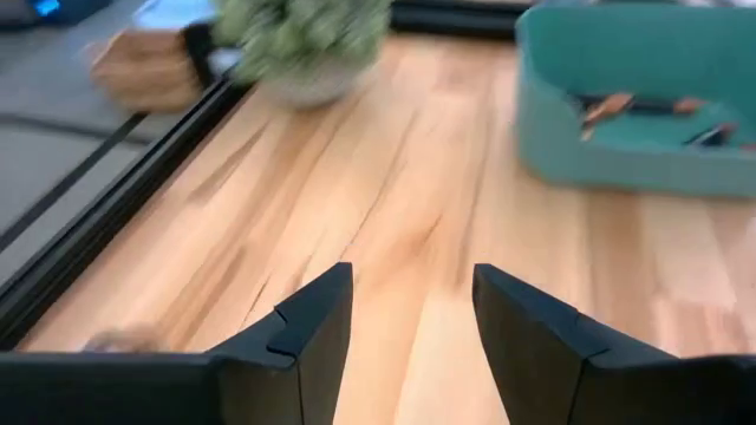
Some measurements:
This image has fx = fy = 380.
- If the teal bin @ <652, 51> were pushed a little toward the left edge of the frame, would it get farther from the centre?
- No
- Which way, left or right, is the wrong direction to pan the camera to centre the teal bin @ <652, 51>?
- Left
